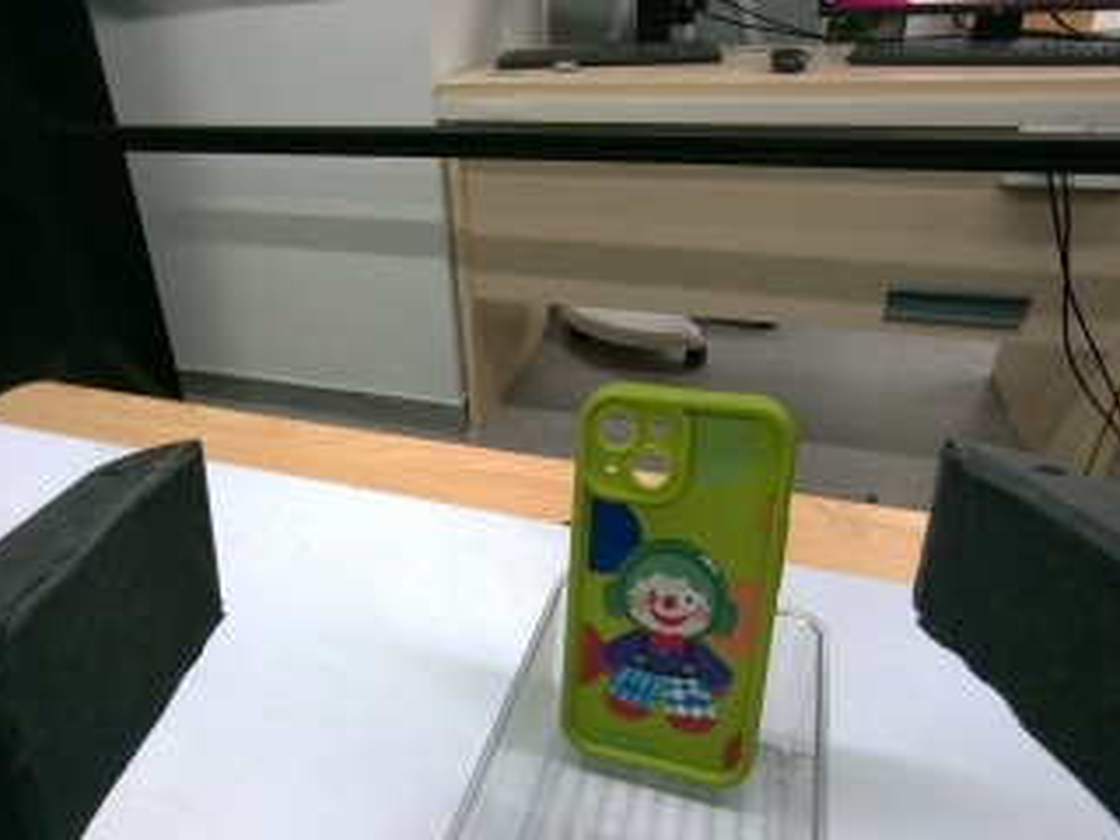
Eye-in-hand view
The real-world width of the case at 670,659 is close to 7.2 centimeters.
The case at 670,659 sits 28.4 centimeters from the camera.
